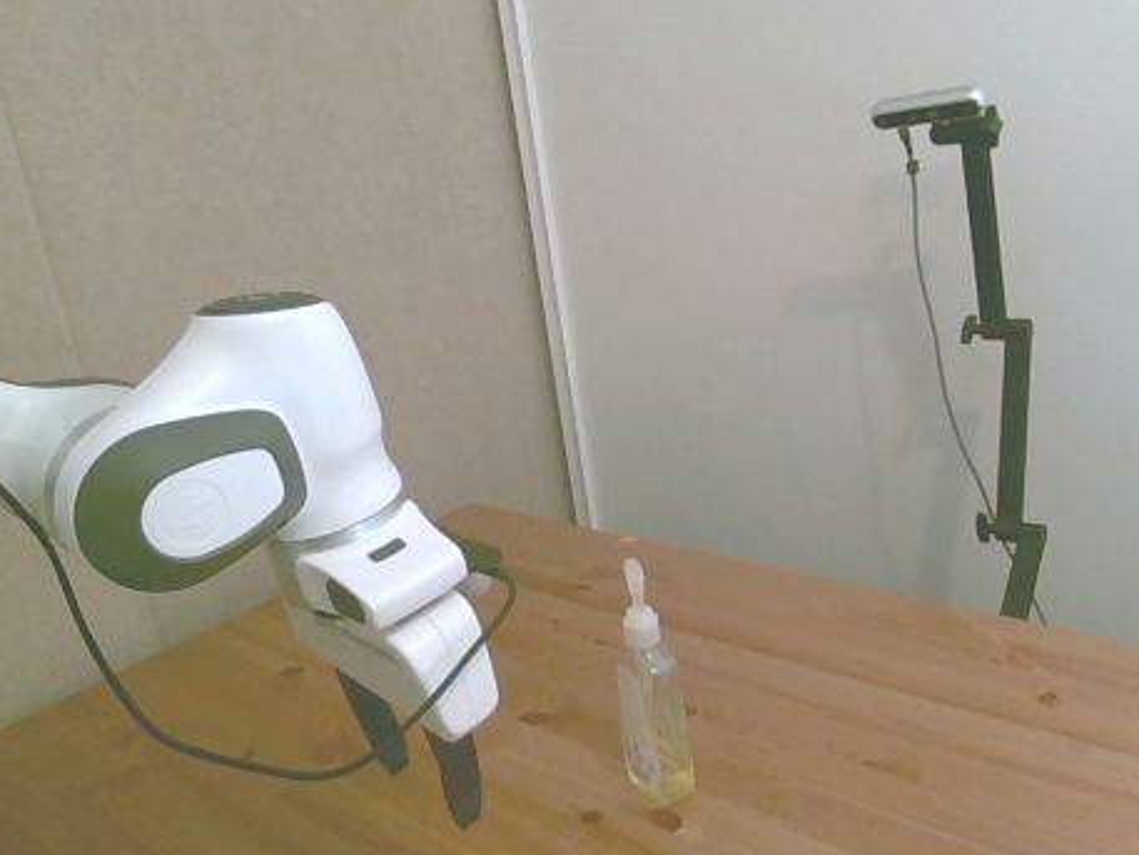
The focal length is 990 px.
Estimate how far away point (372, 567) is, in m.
0.545
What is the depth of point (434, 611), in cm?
54.8
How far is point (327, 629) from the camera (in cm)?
63.5
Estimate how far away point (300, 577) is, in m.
0.562
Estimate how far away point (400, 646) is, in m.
0.535
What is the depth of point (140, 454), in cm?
46.9
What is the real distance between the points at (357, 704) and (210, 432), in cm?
26.9
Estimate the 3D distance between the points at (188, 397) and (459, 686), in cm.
21.2
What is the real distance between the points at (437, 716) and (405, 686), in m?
0.033
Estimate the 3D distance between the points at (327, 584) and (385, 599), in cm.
4.4
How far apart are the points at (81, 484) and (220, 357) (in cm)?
8.9
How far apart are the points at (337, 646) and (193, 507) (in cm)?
18.9
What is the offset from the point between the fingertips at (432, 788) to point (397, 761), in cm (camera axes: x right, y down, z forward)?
-2.9, -0.9, 2.6
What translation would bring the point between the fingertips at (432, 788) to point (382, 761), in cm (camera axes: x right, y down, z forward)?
-3.8, -1.2, 1.8
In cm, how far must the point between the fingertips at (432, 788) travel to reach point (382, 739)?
4.9
